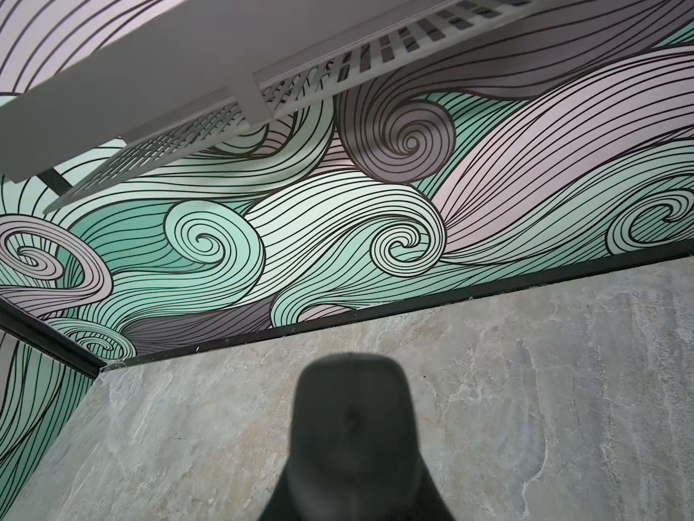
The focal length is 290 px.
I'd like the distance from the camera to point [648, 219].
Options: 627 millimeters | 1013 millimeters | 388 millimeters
388 millimeters
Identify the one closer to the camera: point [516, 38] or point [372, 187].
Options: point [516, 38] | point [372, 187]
point [516, 38]
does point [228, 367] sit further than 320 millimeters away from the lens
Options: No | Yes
Yes
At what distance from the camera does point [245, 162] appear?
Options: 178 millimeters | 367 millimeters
367 millimeters
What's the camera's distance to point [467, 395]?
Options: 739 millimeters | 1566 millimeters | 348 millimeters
348 millimeters
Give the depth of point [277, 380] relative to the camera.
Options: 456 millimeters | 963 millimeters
456 millimeters
